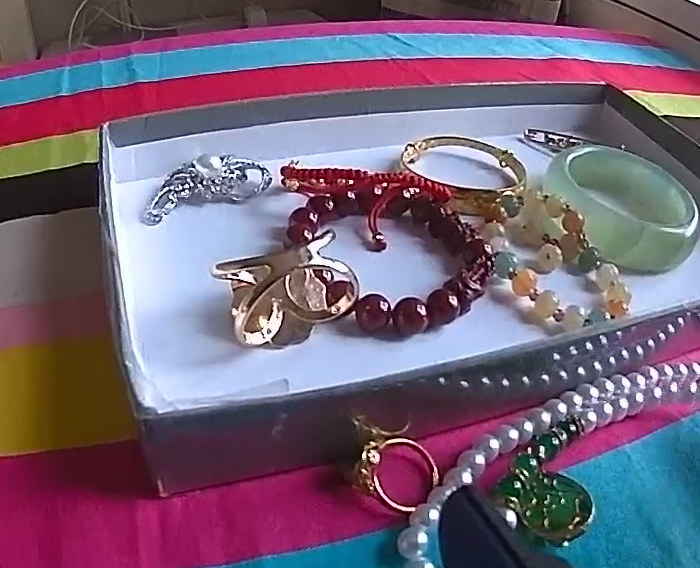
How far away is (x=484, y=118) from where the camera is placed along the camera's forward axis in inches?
12.54

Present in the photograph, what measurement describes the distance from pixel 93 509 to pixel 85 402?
0.038 metres

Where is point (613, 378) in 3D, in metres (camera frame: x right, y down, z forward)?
(0.087, 0.028, 0.187)

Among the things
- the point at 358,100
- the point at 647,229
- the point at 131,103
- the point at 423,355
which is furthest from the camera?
the point at 131,103

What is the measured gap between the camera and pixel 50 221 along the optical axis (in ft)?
0.794

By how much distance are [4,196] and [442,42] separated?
366 mm

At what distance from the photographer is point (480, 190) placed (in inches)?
9.97

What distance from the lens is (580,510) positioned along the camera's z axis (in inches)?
5.73

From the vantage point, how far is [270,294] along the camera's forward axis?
18.8 cm

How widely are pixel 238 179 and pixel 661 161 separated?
232 millimetres

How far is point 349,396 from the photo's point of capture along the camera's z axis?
143 mm

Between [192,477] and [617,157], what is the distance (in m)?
0.247

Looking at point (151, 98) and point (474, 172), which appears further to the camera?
point (151, 98)

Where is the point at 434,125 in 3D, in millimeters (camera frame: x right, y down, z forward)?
(46, -80, 309)

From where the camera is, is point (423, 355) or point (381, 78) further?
point (381, 78)

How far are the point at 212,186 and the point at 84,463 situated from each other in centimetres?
13.4

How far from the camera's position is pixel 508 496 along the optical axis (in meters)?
0.149

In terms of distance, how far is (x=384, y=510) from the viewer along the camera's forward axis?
151mm

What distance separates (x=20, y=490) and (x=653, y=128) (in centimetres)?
34.5

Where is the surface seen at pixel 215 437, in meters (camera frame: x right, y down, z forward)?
(-0.030, 0.035, 0.137)

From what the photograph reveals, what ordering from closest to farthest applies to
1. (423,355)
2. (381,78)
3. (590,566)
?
1. (590,566)
2. (423,355)
3. (381,78)

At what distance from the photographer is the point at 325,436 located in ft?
0.495

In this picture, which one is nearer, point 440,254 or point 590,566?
point 590,566
